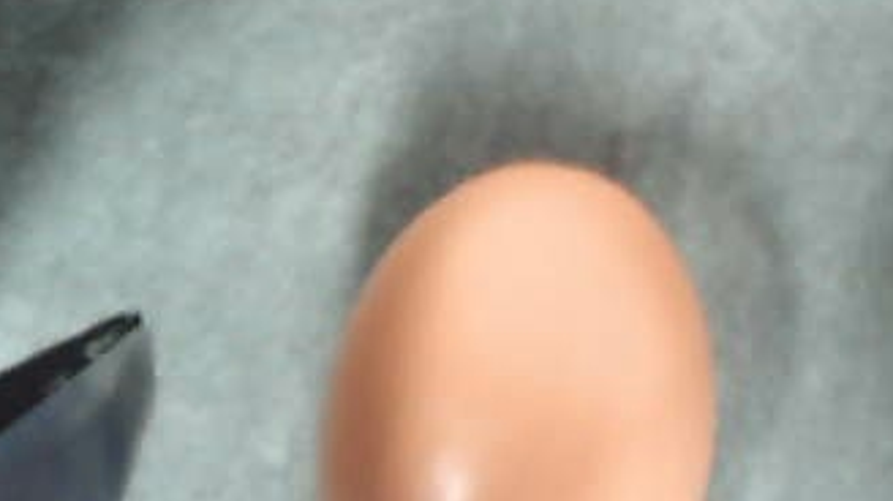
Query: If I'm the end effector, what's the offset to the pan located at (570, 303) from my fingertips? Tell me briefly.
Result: I don't see any pan in this image.
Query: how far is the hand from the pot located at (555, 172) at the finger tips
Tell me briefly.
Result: I can't see the pot here.
